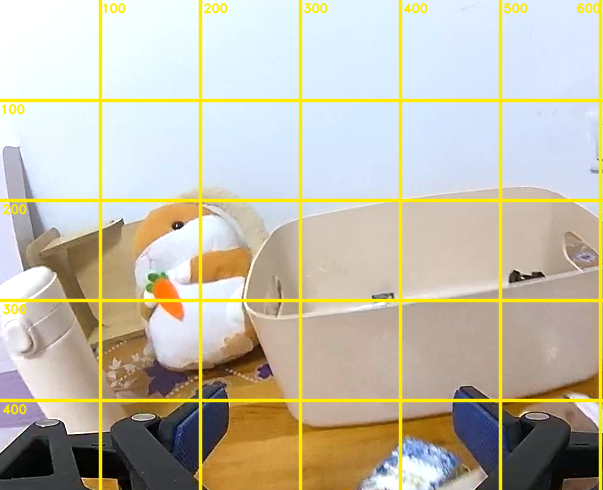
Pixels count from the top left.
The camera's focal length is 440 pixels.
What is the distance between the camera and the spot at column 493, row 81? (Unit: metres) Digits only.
0.506

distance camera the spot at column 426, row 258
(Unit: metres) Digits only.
0.468

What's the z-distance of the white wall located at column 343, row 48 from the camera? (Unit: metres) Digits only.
0.494

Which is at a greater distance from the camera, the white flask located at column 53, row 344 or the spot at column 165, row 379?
spot at column 165, row 379

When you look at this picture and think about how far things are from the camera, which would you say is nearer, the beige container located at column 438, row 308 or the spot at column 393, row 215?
beige container located at column 438, row 308

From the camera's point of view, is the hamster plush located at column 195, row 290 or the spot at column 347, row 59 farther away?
spot at column 347, row 59

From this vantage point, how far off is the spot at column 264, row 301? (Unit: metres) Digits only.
0.364

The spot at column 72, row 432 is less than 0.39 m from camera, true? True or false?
true

